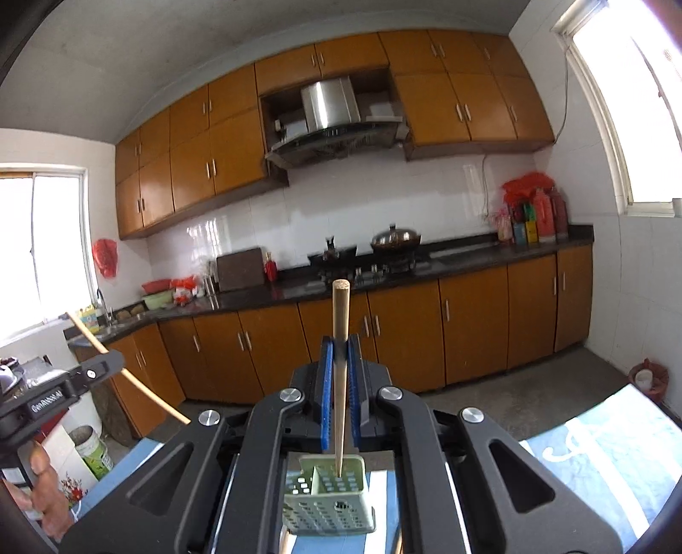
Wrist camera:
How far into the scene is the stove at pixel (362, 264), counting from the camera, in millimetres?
Approximately 1605 millimetres.
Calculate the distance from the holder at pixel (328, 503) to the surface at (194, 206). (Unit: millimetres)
Approximately 1959 millimetres.
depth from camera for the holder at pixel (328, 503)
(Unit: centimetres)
Approximately 22.0 centimetres.
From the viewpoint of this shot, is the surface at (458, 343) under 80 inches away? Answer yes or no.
Yes.
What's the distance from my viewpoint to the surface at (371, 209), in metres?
Approximately 1.820 metres.
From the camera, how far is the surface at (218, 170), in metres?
Approximately 1.535 metres.
